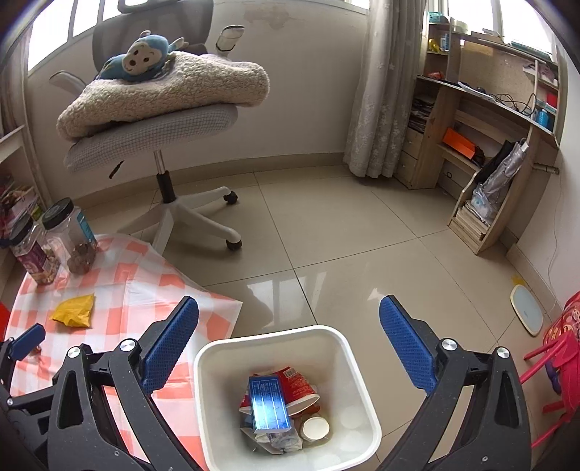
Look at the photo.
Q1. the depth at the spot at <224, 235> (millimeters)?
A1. The camera depth at the spot at <224, 235> is 742 millimetres.

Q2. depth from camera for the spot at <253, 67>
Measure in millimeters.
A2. The photo places the spot at <253, 67> at a depth of 420 millimetres.

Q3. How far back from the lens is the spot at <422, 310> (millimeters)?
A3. The estimated depth of the spot at <422, 310> from the camera is 625 millimetres.

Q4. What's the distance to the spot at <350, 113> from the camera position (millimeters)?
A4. The spot at <350, 113> appears at a camera distance of 1209 millimetres.

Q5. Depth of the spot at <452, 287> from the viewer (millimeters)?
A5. The camera sees the spot at <452, 287> at a depth of 685 millimetres.

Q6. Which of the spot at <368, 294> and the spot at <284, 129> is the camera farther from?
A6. Of the spot at <368, 294> and the spot at <284, 129>, the more remote from the camera is the spot at <284, 129>.

